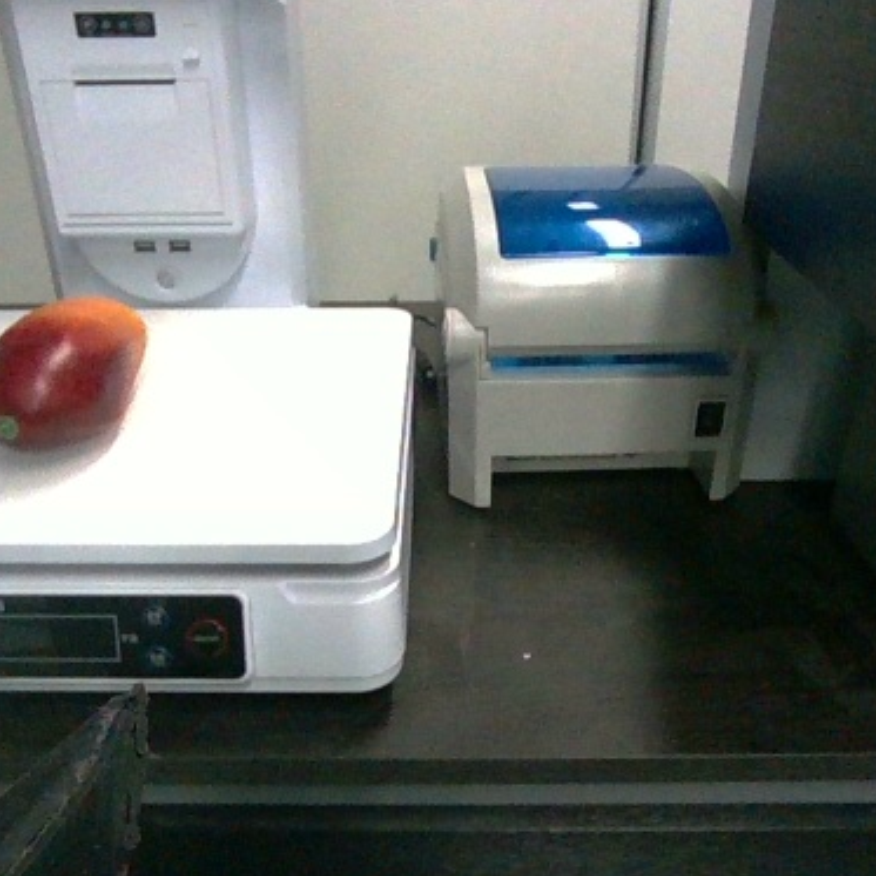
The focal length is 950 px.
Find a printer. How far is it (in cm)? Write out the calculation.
Position in the image: (600, 322)
Opposite edges: (440, 337), (761, 333)
Apparent size = sqrt((761 - 440)^2 + (337 - 333)^2) = 321 px
Real size: about 17.4 cm
Distance = focal length * real size / apparent size = 950 * 17.4 / 321 = 51.5 cm
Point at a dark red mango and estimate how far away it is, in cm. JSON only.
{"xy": [59, 372], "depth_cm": 40.7}
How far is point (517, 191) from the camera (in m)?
0.536
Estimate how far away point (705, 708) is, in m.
0.414
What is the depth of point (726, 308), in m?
0.507
